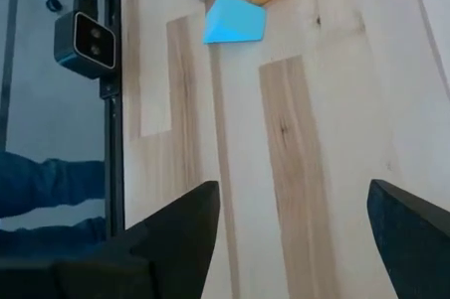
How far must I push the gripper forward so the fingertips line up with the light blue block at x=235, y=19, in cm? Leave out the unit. 19.1
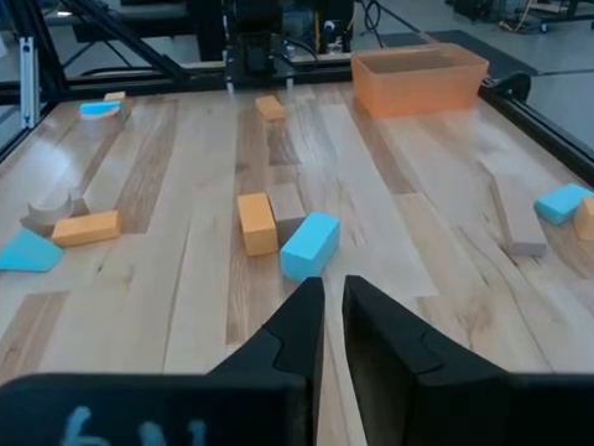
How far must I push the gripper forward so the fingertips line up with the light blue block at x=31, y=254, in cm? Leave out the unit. 23.9
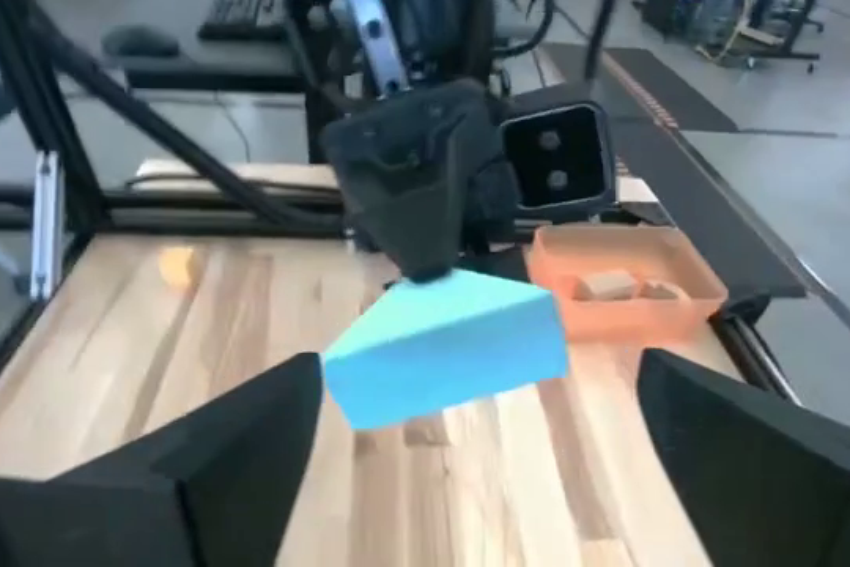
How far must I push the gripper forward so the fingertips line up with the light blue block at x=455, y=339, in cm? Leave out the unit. 1.0
